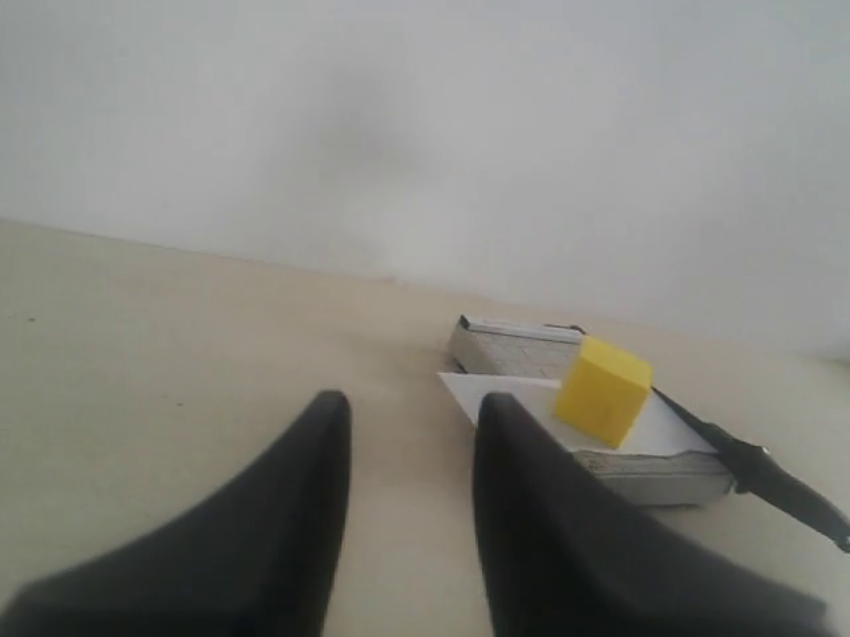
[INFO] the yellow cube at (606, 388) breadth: 6 centimeters
